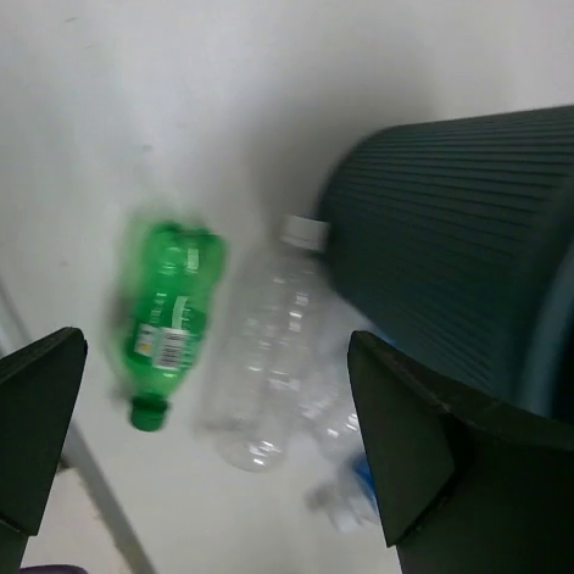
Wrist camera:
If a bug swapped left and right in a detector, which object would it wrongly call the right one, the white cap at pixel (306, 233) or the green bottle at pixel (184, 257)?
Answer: the green bottle
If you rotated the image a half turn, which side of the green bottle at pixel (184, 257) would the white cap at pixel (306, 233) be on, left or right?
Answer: left
